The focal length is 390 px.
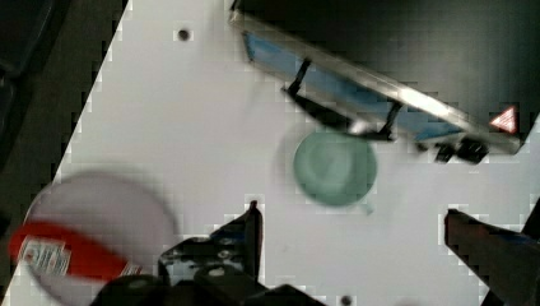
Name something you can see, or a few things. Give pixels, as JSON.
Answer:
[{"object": "mug", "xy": [335, 167]}]

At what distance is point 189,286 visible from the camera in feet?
0.34

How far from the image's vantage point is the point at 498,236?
136 mm

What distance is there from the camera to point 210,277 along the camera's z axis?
0.10 metres

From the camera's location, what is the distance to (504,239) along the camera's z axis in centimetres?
13.2
